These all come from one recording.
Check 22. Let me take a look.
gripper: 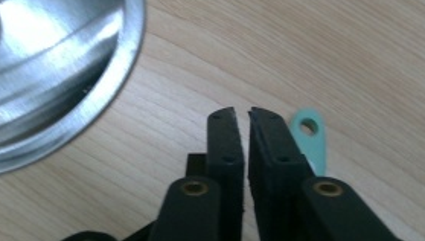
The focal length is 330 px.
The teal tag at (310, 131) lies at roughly 14.3 centimetres from the camera.
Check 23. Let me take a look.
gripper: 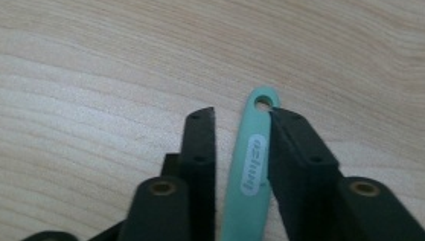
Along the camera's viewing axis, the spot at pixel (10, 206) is 13.8 centimetres out.
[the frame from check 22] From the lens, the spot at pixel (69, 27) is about 15.6 centimetres away.
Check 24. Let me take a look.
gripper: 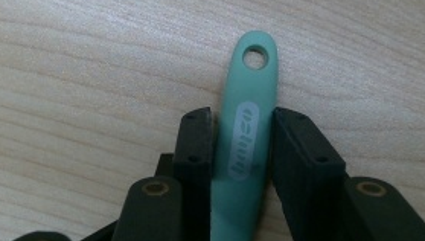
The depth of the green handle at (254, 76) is 9.7 centimetres.
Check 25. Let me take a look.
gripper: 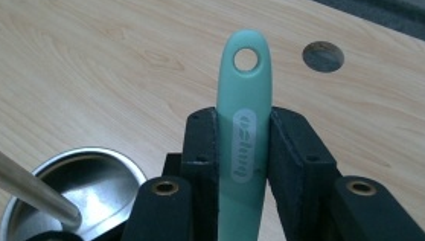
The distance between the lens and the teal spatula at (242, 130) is 10.0 centimetres.
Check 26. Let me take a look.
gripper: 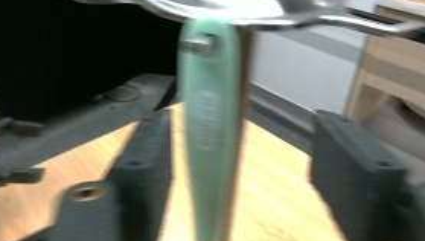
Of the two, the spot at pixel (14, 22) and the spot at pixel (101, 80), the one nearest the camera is the spot at pixel (14, 22).
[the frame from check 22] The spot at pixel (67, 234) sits 13.1 centimetres from the camera.
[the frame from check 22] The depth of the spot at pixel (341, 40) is 15.5 centimetres.
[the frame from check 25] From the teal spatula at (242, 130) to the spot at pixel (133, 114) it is 29.0 centimetres.
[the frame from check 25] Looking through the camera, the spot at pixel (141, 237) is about 5.6 centimetres away.
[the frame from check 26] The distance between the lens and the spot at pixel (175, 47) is 203.4 centimetres.
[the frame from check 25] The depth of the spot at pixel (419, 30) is 121.2 centimetres.
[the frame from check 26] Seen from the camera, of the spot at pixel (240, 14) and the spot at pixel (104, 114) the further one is the spot at pixel (104, 114).
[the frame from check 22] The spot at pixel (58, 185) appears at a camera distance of 13.6 centimetres.
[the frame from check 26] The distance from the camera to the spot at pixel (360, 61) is 143.9 centimetres.
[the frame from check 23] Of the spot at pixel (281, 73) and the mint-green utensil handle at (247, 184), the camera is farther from the spot at pixel (281, 73).
